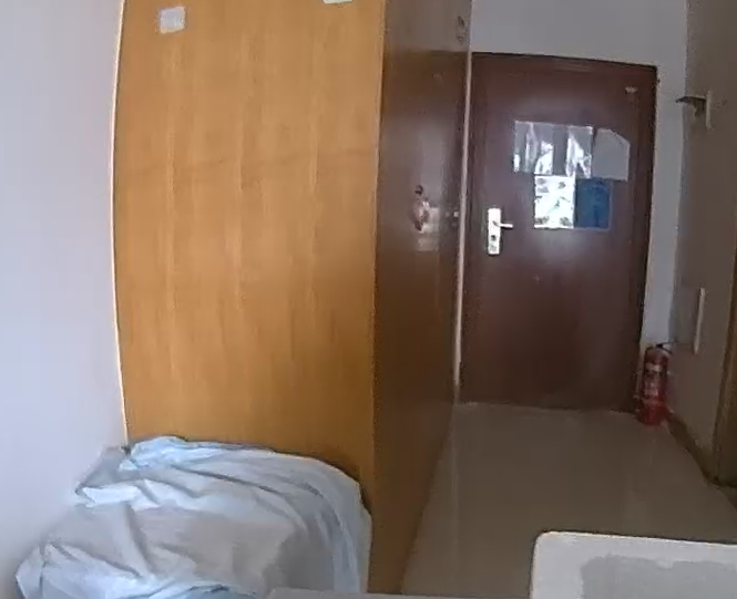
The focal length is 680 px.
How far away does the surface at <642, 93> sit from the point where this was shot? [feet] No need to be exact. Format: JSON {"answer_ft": 12}
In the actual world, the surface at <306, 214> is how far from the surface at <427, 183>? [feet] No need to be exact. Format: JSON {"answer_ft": 3}
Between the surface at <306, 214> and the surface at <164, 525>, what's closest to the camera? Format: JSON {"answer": "surface at <164, 525>"}
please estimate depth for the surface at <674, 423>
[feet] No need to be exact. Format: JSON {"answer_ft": 11}
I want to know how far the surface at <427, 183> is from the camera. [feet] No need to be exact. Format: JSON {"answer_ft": 7}
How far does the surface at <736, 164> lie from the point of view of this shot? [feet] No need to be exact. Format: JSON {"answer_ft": 9}
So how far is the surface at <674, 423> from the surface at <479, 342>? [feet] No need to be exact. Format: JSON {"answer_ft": 4}
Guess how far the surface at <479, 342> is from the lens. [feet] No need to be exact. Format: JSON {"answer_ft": 13}
